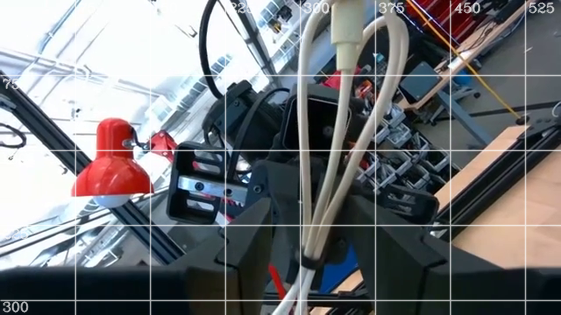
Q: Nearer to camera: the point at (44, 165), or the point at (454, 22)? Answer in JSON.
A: {"result": "point at (44, 165)"}
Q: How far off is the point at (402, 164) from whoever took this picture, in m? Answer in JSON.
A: {"result_m": 2.1}
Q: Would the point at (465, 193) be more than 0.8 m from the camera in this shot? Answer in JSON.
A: {"result": false}
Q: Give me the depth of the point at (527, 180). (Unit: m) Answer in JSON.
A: {"result_m": 0.5}
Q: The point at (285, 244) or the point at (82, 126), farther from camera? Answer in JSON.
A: {"result": "point at (82, 126)"}
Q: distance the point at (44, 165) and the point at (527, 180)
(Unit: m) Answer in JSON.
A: {"result_m": 3.7}
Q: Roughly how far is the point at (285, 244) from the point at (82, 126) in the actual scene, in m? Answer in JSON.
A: {"result_m": 3.8}
